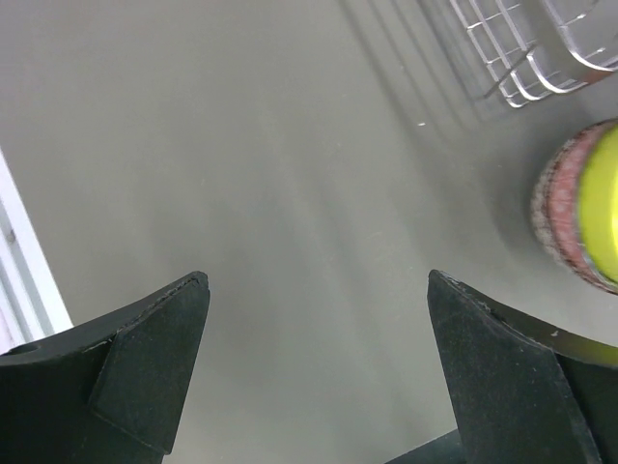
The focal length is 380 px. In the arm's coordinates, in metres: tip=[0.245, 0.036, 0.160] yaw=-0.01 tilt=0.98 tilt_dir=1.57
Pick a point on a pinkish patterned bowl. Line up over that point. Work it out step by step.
Pinkish patterned bowl: pixel (555, 208)
Spot straight below the gripper: (322, 276)
Offset right in the picture ~ 0.149 m
Offset up in the picture ~ 0.042 m
Picture right, in the arm's axes = (cos(yaw), sin(yaw)) = (cos(-0.01), sin(-0.01)) = (1.000, -0.010)
Picture up, in the arm's axes = (-sin(yaw), cos(yaw)) = (0.010, 1.000)
Move = offset right * picture right + offset up * picture up = 0.149 * (1.000, -0.010) + 0.042 * (0.010, 1.000) = (0.149, 0.041) m
New position = tip + move = (0.245, 0.036) + (0.149, 0.041) = (0.394, 0.077) m
Distance to move = sqrt(0.149**2 + 0.041**2) = 0.155 m
Already lined up (within 0.02 m)? 0.155 >= 0.02, so no
